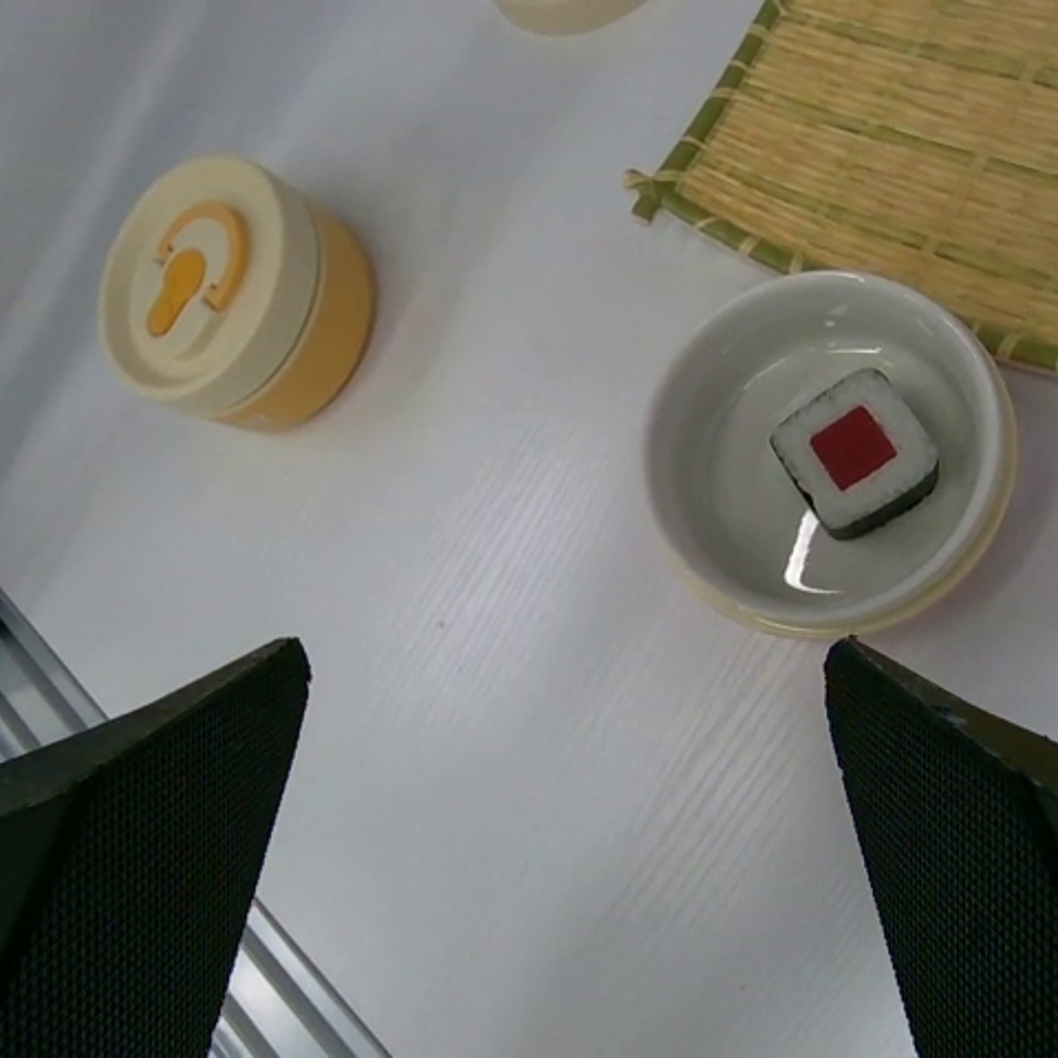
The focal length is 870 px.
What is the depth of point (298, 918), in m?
0.381
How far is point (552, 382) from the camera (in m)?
0.366
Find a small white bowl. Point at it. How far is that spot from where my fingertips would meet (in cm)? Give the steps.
Where the fingertips would meet: at (559, 653), depth ≈ 14.9 cm
Small white bowl: at (741, 530), depth ≈ 30.7 cm
Ahead = object depth - fingertip depth = 30.7 - 14.9 = 15.8 cm
Right of the fingertips ≈ 6.1 cm
Down from the fingertips ≈ -2.2 cm
Distance = √(ahead² + right² + down²) = √(15.8² + 6.1² + (-2.2)²) = 17.1 cm
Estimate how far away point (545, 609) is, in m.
0.351
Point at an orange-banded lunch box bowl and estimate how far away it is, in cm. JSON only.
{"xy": [236, 309], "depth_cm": 36.9}
